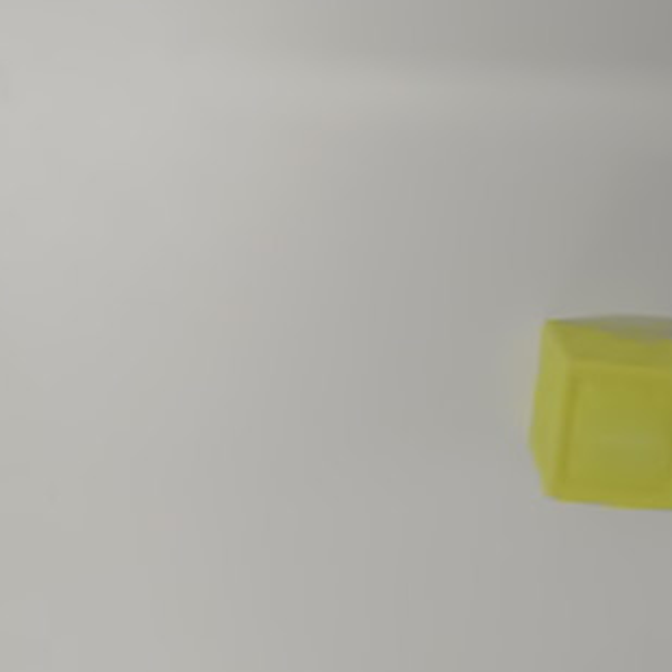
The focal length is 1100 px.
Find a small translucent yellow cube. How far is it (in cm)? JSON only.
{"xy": [620, 416], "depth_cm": 40.8}
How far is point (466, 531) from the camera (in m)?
0.473
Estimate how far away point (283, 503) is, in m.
0.472
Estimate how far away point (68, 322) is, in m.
0.456
